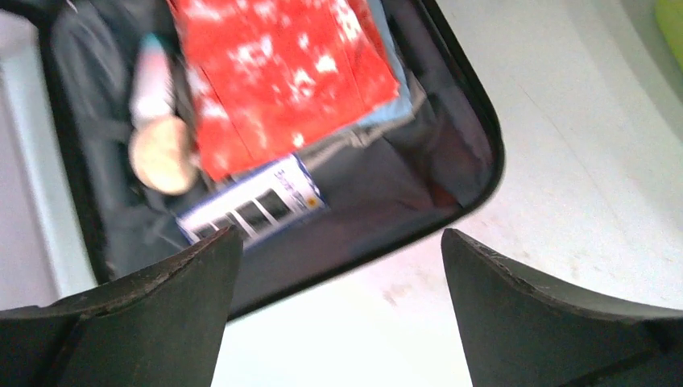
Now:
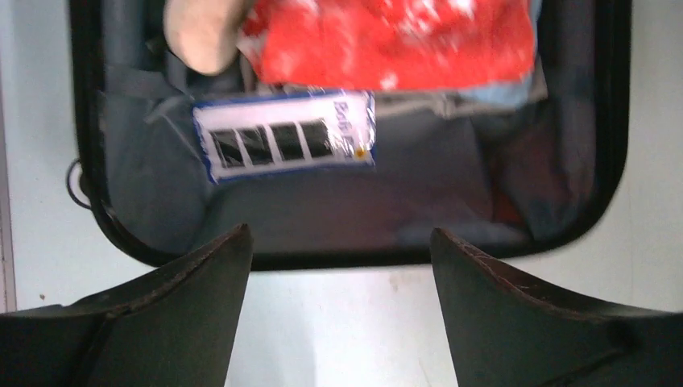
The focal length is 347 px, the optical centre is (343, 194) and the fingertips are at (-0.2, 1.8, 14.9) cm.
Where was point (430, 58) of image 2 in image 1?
[319, 111]
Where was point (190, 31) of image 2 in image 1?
[152, 166]
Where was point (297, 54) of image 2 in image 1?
[226, 150]
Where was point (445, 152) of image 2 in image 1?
[377, 172]
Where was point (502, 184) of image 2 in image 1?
[433, 176]
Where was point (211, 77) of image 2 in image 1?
[184, 194]
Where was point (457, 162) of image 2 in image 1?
[390, 176]
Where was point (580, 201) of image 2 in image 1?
[486, 161]
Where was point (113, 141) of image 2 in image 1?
[121, 263]
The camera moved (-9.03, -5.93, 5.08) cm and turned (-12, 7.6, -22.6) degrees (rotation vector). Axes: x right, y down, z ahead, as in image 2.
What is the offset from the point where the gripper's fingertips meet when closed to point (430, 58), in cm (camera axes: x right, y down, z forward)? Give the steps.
Same point in image 1: (319, 111)
Lens distortion: small
Corrected for the turn = (319, 111) rotated by (12, -7.6, 22.6) degrees = (322, 16)
Shift in x = 322 - 430 = -108 px
Pixels from centre = 322 - 343 = -21 px
Depth = (focal length × move right - pixels from centre × move ahead) / shift = (347 × (-9.03) - (-21) × 5.08) / (-108) = (-3133.41 - (-106.68)) / (-108) = -3026.73 / (-108) = 28.0 cm
Right of the camera = (x - centre x) × depth / focal length = (430 - 343) × 28.0 / 347 = 7.0 cm
Down from the camera = (y - centre y) × depth / focal length = (58 - 194) × 28.0 / 347 = -11.0 cm
From the fingertips = (right, down, depth) - fingertips = (7.0, -11.0, 28.0) - (-0.2, 1.8, 14.9) = (7.2, -12.8, 13.1) cm
Between the fingers? no
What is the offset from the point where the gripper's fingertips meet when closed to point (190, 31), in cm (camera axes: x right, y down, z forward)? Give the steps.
Same point in image 1: (152, 166)
Lens distortion: small
Corrected for the turn = (152, 166) rotated by (12, -7.6, 22.6) degrees = (118, -8)
Shift in x = 118 - 190 = -72 px
Pixels from centre = 118 - 343 = -225 px
Depth = (focal length × move right - pixels from centre × move ahead) / shift = (347 × (-9.03) - (-225) × 5.08) / (-72) = (-3133.41 - (-1143)) / (-72) = -1990.41 / (-72) = 27.6 cm
Right of the camera ≈ -12.3 cm
Down from the camera ≈ -13.1 cm
From the fingertips = (right, down, depth) - fingertips = (-12.3, -13.1, 27.6) - (-0.2, 1.8, 14.9) = (-12.1, -14.9, 12.7) cm
Between the fingers? no
